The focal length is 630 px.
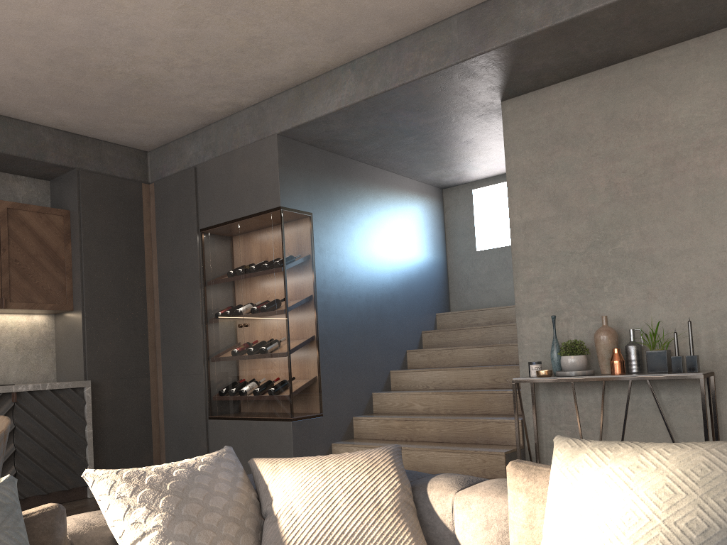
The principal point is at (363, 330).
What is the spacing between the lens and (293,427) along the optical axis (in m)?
4.70

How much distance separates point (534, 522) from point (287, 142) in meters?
3.93

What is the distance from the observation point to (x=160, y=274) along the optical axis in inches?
225

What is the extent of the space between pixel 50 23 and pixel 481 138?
3.19m

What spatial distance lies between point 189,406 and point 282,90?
107 inches

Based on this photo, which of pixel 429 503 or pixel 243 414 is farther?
pixel 243 414

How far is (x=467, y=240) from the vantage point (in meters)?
6.48

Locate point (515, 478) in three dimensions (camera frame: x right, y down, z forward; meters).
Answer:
(0.41, 0.40, 1.68)

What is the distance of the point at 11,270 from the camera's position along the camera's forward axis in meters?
4.98

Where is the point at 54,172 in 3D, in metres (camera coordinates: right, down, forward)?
(-2.67, -1.36, 5.40)

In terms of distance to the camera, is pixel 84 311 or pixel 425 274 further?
pixel 425 274

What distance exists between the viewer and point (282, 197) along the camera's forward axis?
4.79 metres

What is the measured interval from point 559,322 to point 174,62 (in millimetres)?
3103

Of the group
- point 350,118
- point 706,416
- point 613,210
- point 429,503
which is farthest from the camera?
point 350,118

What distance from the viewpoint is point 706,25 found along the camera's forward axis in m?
3.52

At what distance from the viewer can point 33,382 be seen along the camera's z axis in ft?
17.7

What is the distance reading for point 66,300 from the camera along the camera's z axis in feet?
17.4

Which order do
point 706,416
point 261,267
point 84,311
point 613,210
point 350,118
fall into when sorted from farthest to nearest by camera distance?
point 84,311, point 261,267, point 350,118, point 613,210, point 706,416

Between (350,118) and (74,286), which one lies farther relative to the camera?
(74,286)

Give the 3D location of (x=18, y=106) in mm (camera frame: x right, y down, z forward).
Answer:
(-2608, -1691, 4735)

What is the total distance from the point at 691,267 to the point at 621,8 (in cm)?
148

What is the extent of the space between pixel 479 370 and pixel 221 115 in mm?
2968

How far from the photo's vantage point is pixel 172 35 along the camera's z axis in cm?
386
